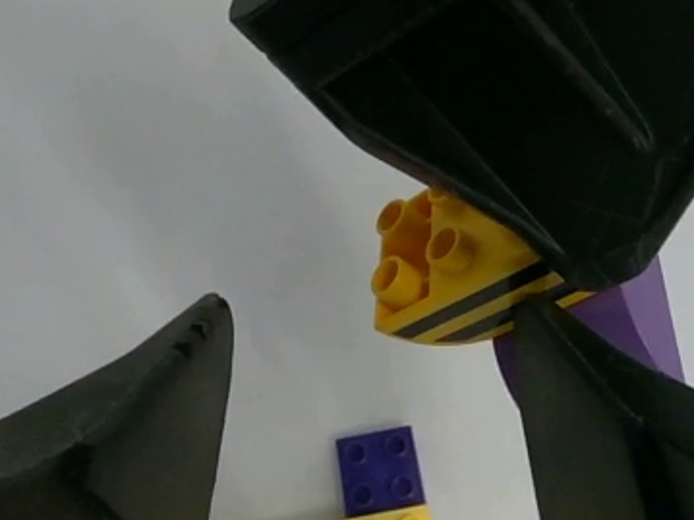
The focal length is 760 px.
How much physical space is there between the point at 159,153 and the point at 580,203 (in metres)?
0.294

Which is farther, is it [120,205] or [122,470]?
[120,205]

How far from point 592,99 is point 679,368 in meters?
0.079

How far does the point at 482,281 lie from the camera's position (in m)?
0.141

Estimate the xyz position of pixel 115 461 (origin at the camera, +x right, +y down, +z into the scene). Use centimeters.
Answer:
(-2.5, 2.2, 8.6)

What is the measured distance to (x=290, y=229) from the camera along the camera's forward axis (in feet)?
1.175

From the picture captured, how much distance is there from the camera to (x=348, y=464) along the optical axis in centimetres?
30.4

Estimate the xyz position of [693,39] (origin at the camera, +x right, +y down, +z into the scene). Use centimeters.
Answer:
(4.1, -2.6, 8.5)

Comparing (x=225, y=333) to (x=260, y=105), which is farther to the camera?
(x=260, y=105)

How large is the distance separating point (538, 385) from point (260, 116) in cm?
28.3

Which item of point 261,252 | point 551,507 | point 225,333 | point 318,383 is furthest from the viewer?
point 261,252

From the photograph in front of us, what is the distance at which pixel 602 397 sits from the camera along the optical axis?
94mm

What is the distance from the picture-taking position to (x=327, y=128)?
38.4 cm

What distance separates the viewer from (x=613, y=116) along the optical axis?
0.093 metres

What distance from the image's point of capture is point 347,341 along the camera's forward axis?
0.337 meters

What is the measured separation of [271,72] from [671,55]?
0.328m

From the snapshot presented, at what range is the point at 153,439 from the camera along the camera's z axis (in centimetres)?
9.9

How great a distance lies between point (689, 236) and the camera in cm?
37.1

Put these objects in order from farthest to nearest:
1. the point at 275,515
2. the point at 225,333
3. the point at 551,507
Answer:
the point at 275,515 → the point at 225,333 → the point at 551,507

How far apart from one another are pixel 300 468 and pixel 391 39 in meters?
0.264

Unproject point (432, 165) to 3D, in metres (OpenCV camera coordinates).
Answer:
(0.011, -0.012, 0.094)

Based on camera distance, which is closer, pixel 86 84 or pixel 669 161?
pixel 669 161

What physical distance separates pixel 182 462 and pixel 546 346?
0.058m
